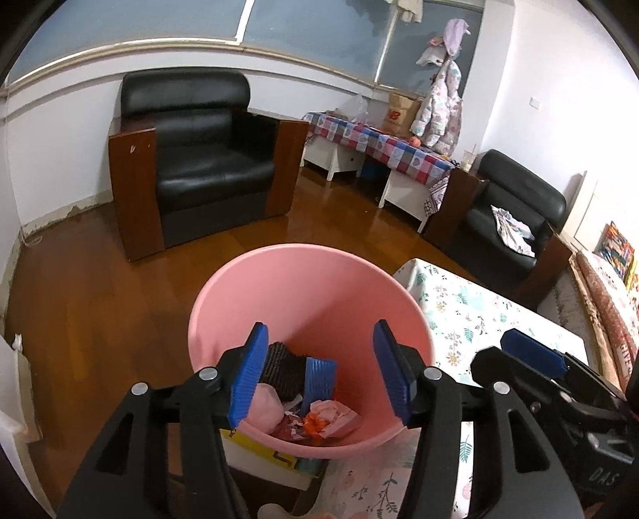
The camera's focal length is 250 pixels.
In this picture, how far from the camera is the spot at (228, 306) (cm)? 24
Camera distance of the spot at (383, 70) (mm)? 1928
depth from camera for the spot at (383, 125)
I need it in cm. 177
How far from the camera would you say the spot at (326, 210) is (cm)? 156
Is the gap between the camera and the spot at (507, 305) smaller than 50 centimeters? Yep
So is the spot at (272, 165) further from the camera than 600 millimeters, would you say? Yep
